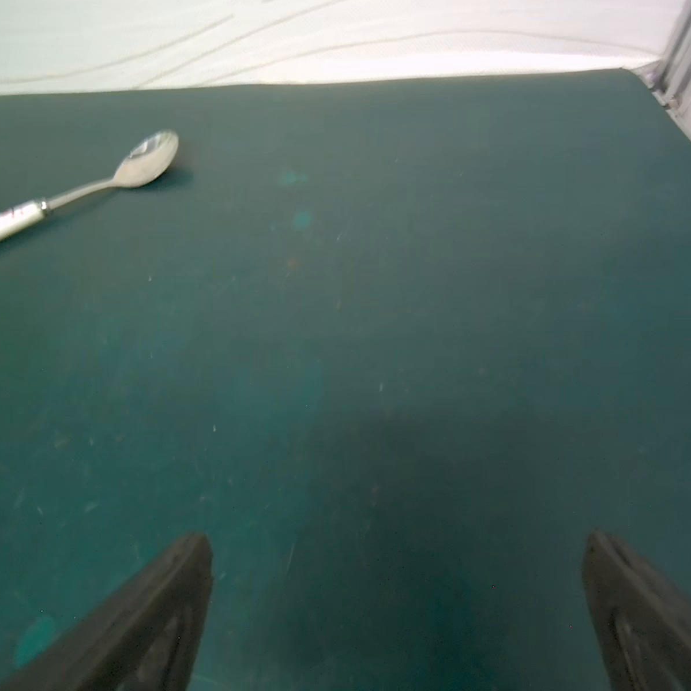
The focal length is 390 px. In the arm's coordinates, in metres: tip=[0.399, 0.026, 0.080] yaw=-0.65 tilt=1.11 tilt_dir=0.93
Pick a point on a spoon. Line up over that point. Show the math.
Spoon: at (150, 158)
Spot straight below the gripper: (397, 598)
Gap right in the picture ~ -0.184 m
Gap up in the picture ~ 0.257 m
Picture right, in the arm's axes = (cos(yaw), sin(yaw)) = (cos(-0.65), sin(-0.65)) = (0.796, -0.605)
Picture up, in the arm's axes = (-sin(yaw), cos(yaw)) = (0.605, 0.796)
Move = gap right * picture right + gap up * picture up = -0.184 * (0.796, -0.605) + 0.257 * (0.605, 0.796) = (0.009, 0.316) m
Target = tip + move = (0.399, 0.026) + (0.009, 0.316) = (0.408, 0.342) m
Distance to move = sqrt(0.009**2 + 0.316**2) = 0.316 m
Lined up already (within 0.02 m)? 0.316 >= 0.02, so no
